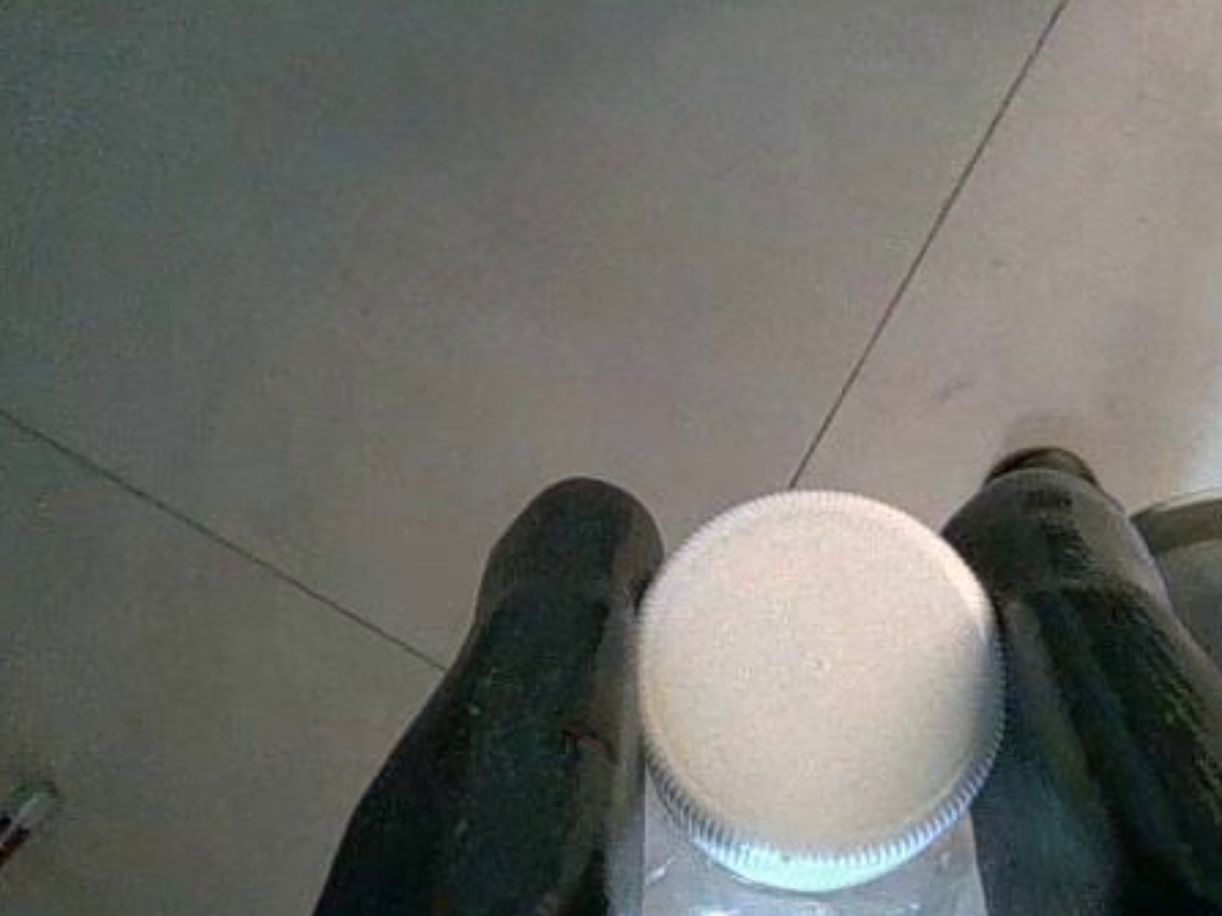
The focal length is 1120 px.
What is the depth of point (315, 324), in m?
0.659
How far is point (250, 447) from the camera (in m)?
0.684
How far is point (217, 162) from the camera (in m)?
0.651
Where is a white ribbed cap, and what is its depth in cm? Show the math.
Location: (816, 635)
Edge pixels: (820, 493), (820, 890)
Apparent span = 890 - 493 = 397 px
True span ≈ 2.9 cm
Depth = focal length × true span / apparent span = 1120 × 2.9 / 397 = 8.2 cm
